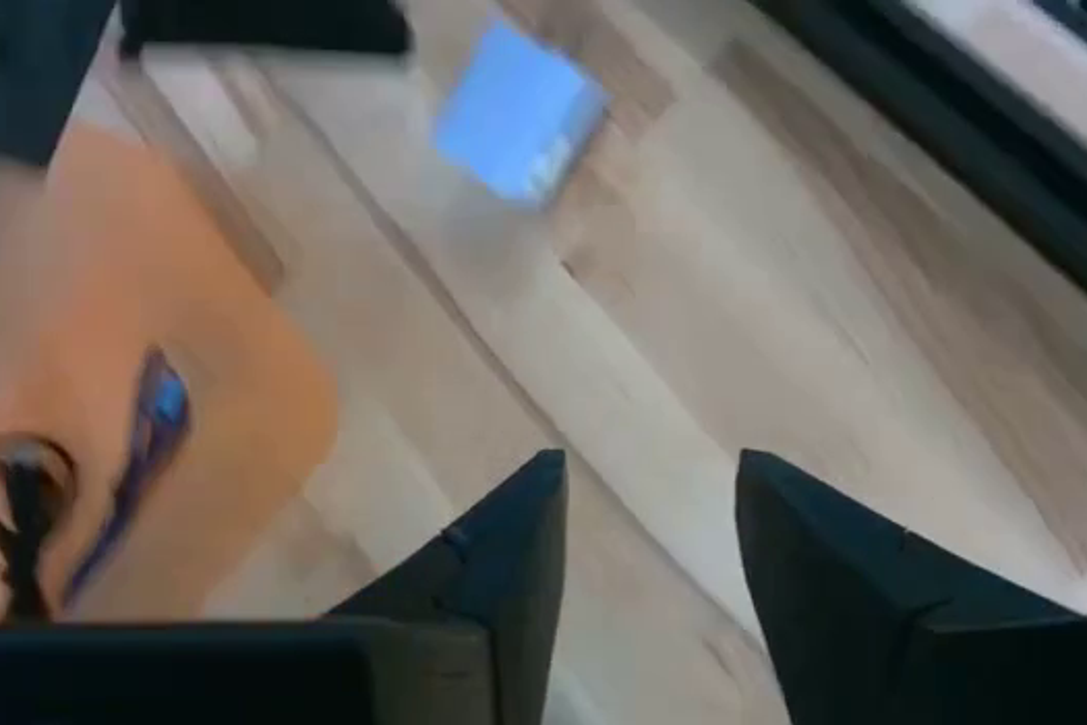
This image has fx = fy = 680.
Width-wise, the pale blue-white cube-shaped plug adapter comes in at forty-three millimetres.
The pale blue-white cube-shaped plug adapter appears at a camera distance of two hundred five millimetres.
